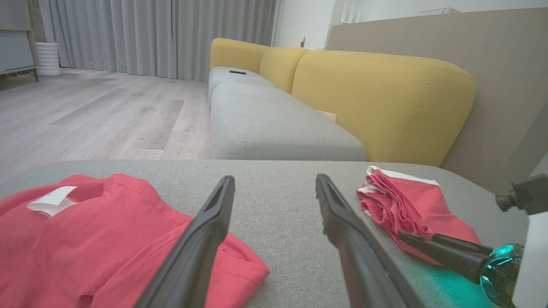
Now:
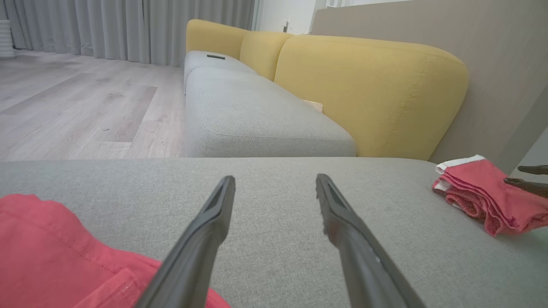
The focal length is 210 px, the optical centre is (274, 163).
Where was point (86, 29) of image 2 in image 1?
[122, 49]
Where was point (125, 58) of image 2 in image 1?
[155, 74]
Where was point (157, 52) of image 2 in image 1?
[184, 68]
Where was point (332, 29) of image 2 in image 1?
[347, 43]
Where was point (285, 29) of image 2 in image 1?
[302, 44]
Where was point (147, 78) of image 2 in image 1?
[175, 93]
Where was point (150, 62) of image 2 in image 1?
[177, 78]
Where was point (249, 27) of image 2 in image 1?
[268, 42]
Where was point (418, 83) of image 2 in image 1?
[423, 94]
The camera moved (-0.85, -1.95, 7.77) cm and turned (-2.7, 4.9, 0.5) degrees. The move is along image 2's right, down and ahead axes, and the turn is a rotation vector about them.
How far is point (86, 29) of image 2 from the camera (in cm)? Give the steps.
Same point in image 1: (122, 49)
Lens distortion: too large to triangulate
Depth by eye ~ 255.2 cm
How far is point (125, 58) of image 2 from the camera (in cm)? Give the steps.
Same point in image 1: (155, 74)
Lens distortion: small
Corrected for the turn = (155, 74) rotated by (2.7, -4.9, -0.5) degrees = (126, 58)
Shift in x = 126 - 125 = 1 px, too small to triangulate
Depth by eye ~ 284.6 cm
